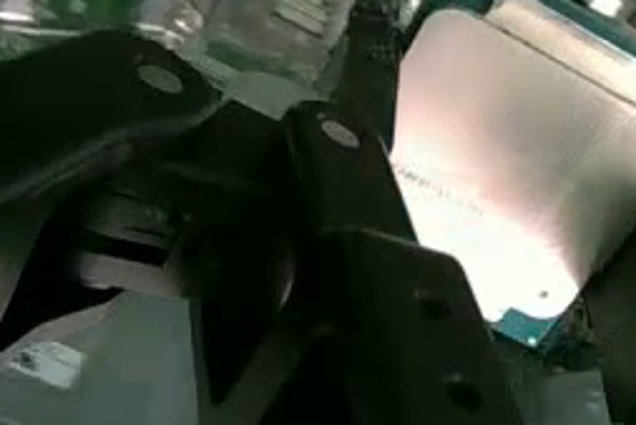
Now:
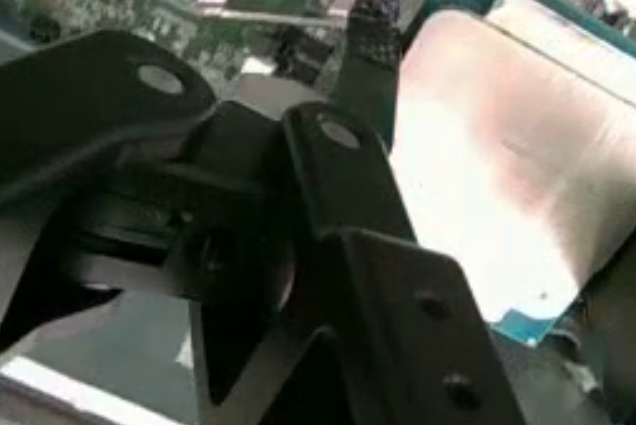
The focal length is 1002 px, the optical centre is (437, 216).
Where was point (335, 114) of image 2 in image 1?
on the gripper
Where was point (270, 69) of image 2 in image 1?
hidden
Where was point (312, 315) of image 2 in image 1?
on the gripper
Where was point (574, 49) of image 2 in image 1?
moved
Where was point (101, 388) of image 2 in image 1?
out of view
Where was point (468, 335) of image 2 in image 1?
on the gripper
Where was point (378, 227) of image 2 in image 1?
on the gripper
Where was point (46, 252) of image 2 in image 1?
on the gripper
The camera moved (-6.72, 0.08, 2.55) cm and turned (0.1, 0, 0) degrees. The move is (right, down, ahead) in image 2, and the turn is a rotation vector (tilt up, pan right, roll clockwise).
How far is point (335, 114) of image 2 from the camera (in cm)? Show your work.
Match in image 1: it moves with the camera, so can't triangulate
Estimated depth ≈ 11.4 cm
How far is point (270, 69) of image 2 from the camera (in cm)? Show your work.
Match in image 1: hidden, so can't triangulate
Estimated depth ≈ 32.6 cm
